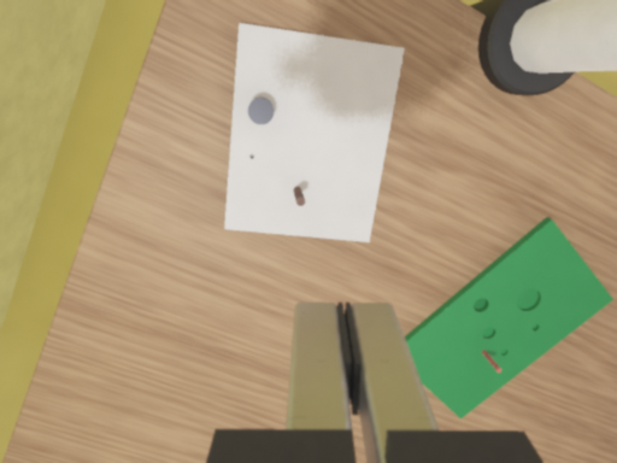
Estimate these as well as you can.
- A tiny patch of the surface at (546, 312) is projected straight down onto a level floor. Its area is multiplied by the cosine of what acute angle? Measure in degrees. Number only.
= 0
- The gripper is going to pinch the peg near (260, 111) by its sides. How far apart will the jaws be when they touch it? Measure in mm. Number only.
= 21
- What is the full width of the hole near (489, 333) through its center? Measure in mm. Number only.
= 14
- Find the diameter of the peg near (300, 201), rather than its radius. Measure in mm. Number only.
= 8
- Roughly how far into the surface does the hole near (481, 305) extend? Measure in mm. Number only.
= 7
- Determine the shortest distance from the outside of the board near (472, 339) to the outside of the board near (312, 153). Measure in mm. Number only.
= 112
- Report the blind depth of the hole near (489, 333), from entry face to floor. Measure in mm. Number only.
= 5
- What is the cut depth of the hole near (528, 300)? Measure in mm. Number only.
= 5
